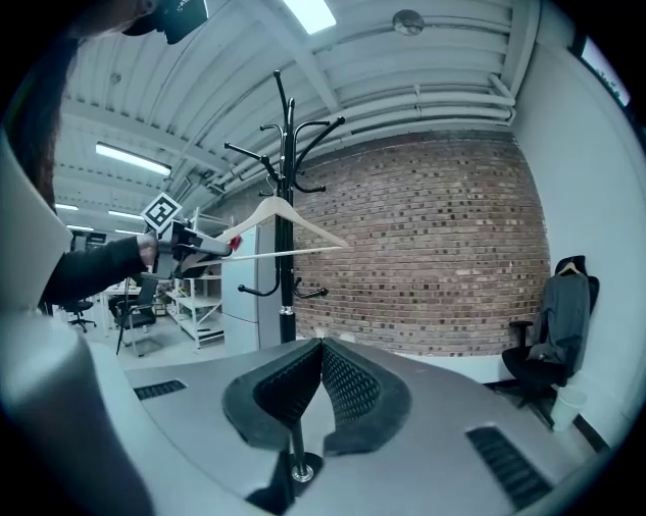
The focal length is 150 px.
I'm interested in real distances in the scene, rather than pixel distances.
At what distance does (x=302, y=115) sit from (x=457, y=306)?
98.29 inches

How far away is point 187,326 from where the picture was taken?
192.1 cm

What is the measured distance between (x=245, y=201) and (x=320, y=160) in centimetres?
135.1

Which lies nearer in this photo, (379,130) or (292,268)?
(292,268)

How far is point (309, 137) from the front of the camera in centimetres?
146.8

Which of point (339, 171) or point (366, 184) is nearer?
point (366, 184)

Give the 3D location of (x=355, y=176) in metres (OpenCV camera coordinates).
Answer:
(0.337, -0.841, 1.470)

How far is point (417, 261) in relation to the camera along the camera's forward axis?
3.873ft

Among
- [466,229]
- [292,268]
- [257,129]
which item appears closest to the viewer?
[292,268]

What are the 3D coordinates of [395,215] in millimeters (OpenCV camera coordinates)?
(650, -380, 1282)

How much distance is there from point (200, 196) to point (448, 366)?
4.400m

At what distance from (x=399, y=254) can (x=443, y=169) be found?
3.026 feet

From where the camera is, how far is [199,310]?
2188mm

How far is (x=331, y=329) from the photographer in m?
1.492

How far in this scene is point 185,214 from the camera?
10.463ft

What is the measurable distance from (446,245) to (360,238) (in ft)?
2.479

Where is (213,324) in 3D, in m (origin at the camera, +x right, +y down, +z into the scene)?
(-1.779, 1.091, 2.104)

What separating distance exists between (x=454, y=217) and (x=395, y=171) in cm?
69.1

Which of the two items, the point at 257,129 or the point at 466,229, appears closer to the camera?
the point at 466,229

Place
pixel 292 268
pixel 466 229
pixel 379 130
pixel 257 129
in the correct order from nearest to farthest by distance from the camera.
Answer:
pixel 292 268
pixel 466 229
pixel 379 130
pixel 257 129

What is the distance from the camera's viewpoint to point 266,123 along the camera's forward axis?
1.489 metres

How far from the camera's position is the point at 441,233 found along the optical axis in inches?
43.35

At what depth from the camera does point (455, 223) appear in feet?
3.436
